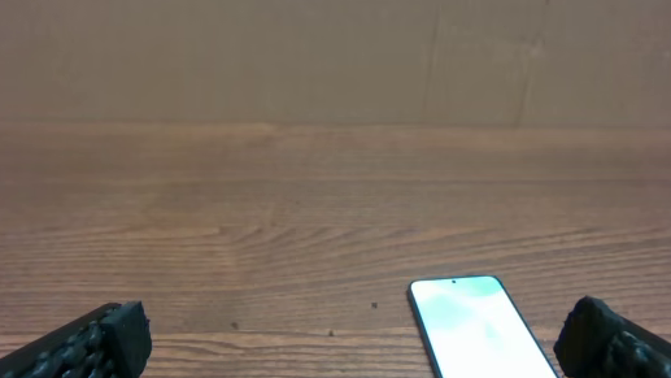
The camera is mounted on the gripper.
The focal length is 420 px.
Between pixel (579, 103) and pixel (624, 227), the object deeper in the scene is pixel (579, 103).
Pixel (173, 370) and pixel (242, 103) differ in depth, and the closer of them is pixel (173, 370).
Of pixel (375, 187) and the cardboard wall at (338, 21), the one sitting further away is the cardboard wall at (338, 21).
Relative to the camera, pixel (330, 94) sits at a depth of 591 mm.
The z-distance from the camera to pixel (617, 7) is 546 mm.
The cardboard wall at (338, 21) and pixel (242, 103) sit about 174 mm from each other.
